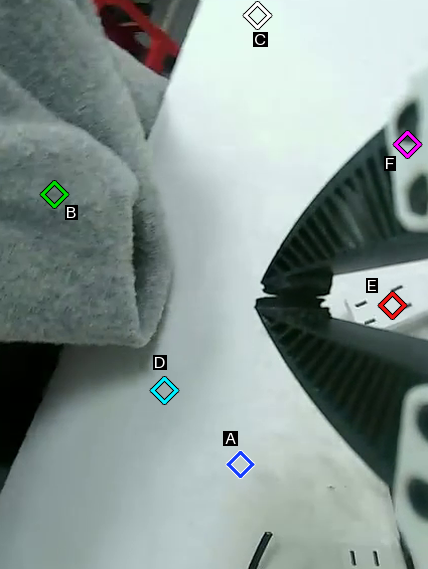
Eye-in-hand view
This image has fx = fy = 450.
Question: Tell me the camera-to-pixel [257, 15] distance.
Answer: 397 millimetres

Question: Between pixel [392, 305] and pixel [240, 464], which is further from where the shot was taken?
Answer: pixel [240, 464]

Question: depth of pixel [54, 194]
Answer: 241 millimetres

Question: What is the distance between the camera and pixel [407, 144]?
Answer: 75 millimetres

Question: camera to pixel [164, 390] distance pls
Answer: 348 millimetres

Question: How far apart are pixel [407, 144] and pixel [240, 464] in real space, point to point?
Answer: 270 millimetres

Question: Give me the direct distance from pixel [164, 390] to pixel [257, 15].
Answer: 333 millimetres

